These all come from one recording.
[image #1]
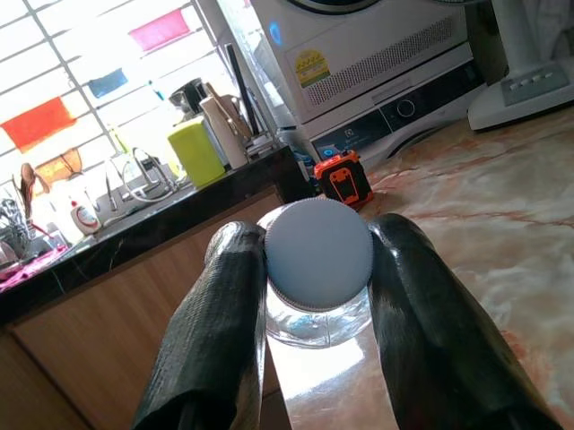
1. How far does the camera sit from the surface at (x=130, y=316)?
Around 113.7 cm
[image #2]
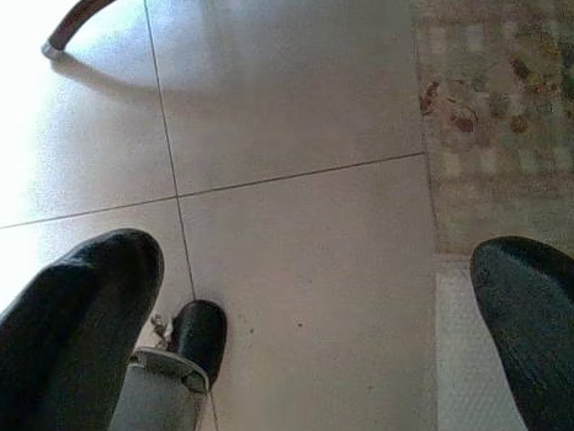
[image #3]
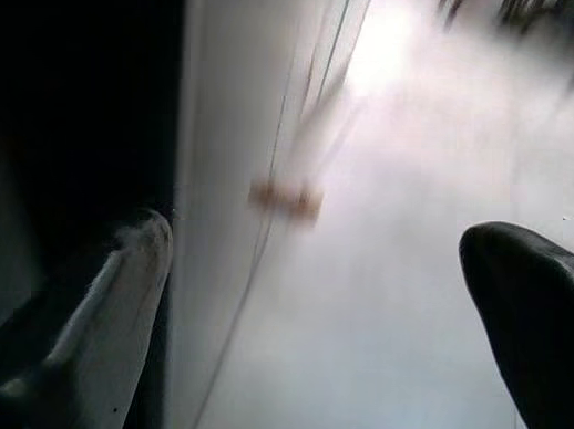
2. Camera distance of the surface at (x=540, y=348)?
Around 7.7 cm
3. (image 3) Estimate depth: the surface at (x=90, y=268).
Around 7.1 cm
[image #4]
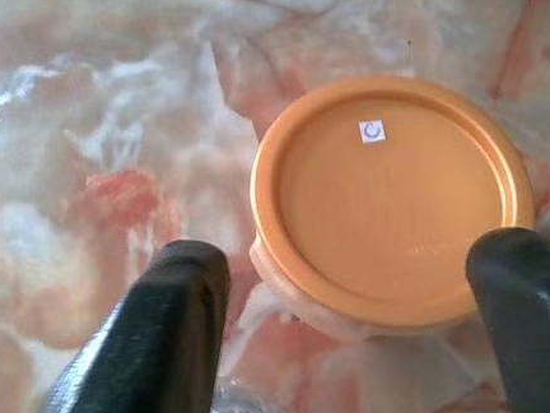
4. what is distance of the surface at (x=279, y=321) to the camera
Around 24.8 cm
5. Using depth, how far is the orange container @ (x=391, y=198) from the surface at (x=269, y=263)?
Around 6.1 cm
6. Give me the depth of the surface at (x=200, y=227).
Around 27.1 cm
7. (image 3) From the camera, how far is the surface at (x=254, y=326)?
Around 88.3 cm
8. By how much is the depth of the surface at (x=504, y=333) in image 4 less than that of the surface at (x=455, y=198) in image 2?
58.4 cm
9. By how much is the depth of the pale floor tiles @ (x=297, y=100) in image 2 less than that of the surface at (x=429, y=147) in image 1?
12.4 cm
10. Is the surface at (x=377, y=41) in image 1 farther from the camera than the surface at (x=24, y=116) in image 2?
Yes
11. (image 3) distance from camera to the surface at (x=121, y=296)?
Around 7.3 cm
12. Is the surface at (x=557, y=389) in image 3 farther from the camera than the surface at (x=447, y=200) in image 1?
No
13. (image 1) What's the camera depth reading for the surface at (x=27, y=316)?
Around 107.2 cm
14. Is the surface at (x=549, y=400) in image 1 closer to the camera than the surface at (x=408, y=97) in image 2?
Yes
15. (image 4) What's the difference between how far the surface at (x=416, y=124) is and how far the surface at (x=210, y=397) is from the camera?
Around 15.8 cm
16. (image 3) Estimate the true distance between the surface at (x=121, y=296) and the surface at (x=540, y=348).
Around 7.1 cm
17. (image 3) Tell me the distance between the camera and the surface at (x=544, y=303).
Around 7.6 cm
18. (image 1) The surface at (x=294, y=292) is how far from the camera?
Around 8.6 cm
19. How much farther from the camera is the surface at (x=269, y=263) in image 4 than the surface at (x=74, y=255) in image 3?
13.5 cm
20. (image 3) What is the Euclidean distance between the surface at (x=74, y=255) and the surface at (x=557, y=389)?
Around 8.2 cm
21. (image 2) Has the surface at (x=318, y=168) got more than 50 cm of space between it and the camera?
Yes
